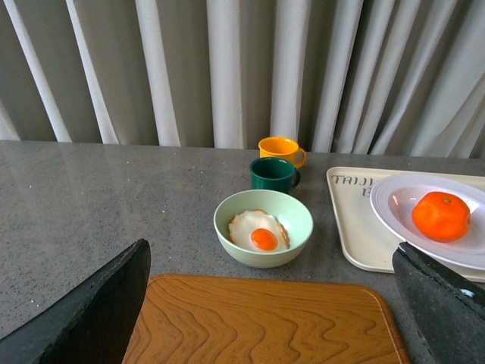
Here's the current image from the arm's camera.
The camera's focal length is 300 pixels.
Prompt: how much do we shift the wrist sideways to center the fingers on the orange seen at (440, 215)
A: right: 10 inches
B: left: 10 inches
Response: A

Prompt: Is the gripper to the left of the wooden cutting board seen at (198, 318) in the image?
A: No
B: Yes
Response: A

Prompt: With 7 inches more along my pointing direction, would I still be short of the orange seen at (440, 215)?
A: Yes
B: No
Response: A

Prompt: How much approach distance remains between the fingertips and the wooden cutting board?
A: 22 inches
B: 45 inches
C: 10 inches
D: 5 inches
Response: D

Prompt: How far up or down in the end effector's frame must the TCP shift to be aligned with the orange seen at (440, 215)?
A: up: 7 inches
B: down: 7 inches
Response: B

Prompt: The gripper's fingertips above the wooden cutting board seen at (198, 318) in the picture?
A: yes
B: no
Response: A

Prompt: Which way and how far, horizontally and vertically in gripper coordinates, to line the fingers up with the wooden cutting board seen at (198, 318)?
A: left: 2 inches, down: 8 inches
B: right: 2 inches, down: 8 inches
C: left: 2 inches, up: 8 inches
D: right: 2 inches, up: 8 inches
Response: A

